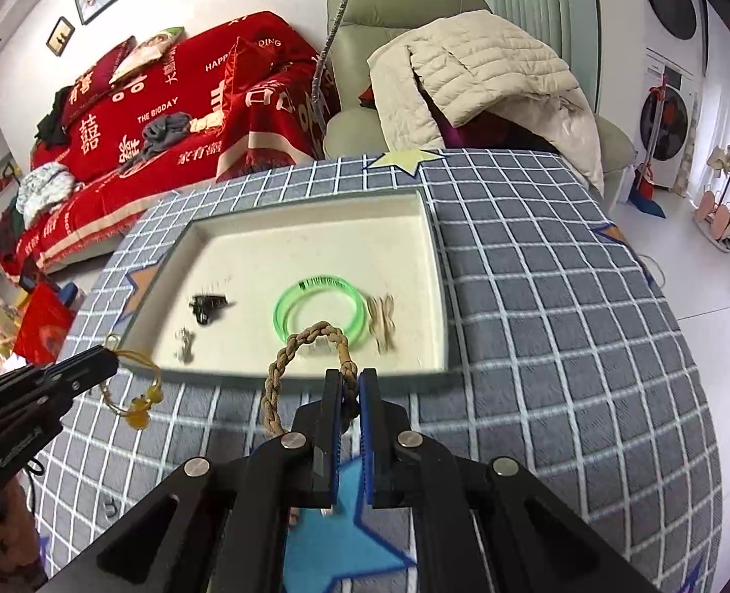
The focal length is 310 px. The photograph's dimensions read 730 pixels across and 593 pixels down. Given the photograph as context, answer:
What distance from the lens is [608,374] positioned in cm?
19.0

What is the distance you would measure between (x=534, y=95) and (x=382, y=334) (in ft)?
2.088

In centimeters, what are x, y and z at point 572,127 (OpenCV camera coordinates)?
(51.1, -40.9, 55.2)

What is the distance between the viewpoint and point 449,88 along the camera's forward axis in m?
0.519

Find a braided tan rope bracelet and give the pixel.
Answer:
[306, 361]

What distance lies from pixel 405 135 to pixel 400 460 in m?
0.667

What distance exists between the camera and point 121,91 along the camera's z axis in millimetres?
1099

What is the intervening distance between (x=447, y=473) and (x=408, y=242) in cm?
27.0

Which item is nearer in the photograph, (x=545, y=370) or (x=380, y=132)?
(x=545, y=370)

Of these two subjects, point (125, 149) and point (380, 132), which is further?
point (125, 149)

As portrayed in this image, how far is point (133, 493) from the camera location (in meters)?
0.168

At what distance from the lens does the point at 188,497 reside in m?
0.047

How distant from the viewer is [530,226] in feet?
1.018

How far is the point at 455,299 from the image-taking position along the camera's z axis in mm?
261

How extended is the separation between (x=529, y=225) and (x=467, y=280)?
12.1cm

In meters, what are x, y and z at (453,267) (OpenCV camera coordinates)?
(0.083, -0.027, 0.284)

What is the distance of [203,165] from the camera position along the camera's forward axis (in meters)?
0.940

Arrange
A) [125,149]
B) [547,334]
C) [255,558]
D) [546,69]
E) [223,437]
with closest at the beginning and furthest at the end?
1. [255,558]
2. [223,437]
3. [547,334]
4. [546,69]
5. [125,149]
